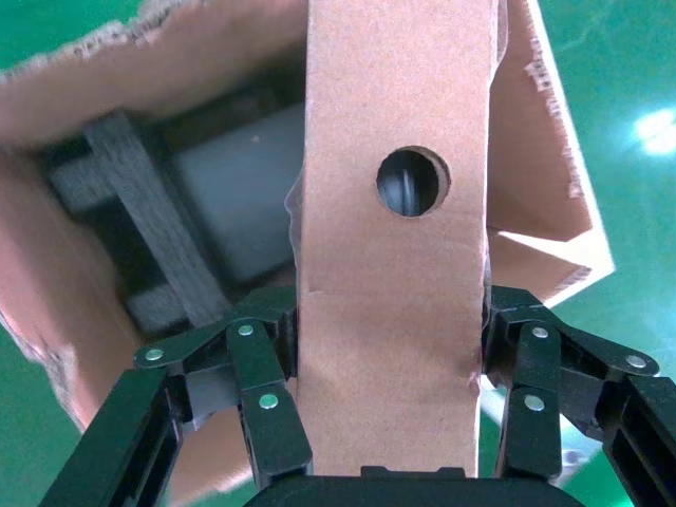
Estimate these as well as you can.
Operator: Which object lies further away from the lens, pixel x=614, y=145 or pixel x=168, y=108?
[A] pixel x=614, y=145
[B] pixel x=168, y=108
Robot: A
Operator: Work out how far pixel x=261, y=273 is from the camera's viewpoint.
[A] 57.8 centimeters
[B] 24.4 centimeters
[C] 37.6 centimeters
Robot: A
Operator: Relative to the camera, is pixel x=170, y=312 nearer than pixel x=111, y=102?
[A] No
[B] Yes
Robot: A
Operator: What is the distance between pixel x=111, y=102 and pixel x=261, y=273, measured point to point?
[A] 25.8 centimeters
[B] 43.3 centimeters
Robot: A
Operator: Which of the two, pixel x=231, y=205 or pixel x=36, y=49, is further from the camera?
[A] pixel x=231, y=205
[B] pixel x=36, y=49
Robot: A
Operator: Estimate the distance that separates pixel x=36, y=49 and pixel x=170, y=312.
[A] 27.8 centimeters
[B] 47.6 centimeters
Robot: A
